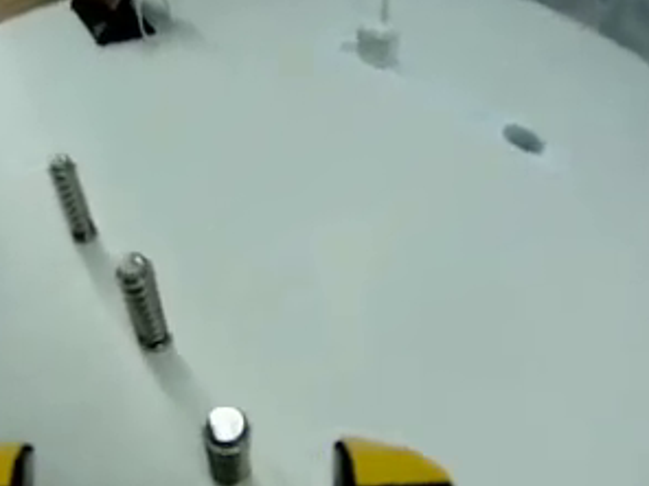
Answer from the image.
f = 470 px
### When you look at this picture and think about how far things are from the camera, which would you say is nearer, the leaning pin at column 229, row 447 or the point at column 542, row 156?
the leaning pin at column 229, row 447

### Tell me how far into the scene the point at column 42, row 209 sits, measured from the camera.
about 26.3 cm

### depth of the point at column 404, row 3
about 62.7 cm

